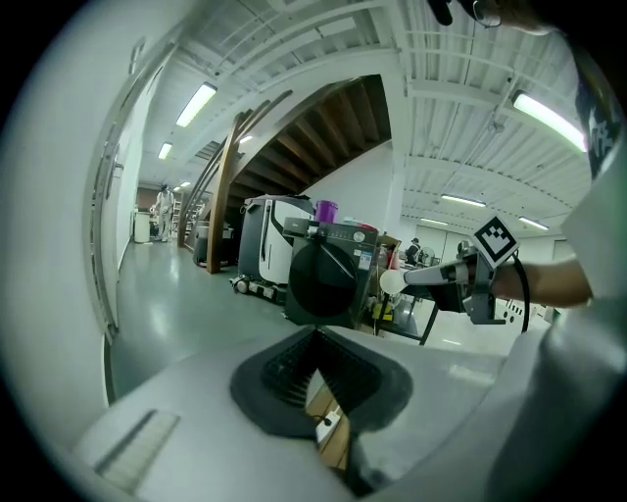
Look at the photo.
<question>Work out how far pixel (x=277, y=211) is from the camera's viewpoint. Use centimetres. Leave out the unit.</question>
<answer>133.2</answer>
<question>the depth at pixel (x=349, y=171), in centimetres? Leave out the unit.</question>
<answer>227.7</answer>
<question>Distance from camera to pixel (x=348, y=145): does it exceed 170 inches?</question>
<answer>nope</answer>
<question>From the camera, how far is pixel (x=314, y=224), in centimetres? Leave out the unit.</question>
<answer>103.5</answer>
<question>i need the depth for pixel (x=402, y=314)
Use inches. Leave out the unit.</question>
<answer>59.3</answer>
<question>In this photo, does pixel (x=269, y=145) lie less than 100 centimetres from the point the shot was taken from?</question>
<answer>nope</answer>
